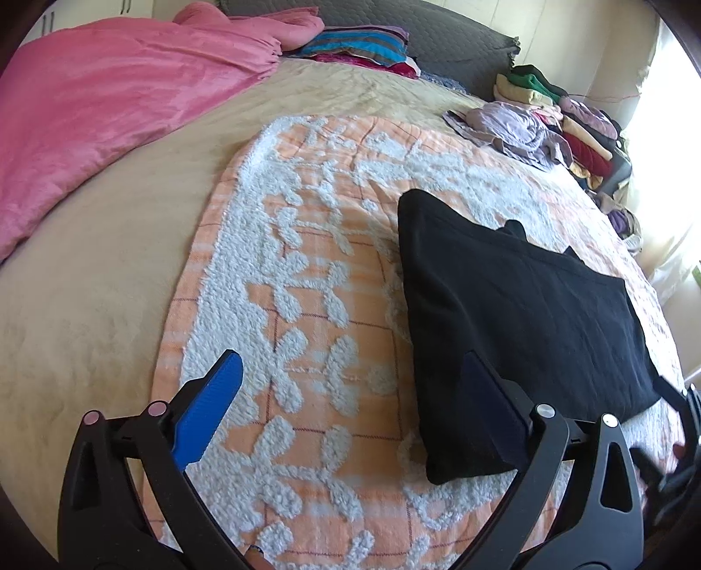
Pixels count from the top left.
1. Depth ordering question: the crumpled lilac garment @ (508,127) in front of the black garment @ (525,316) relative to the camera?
No.
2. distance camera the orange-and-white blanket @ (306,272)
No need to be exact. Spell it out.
One hundred ninety-seven millimetres.
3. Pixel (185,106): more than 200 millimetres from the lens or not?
Yes.
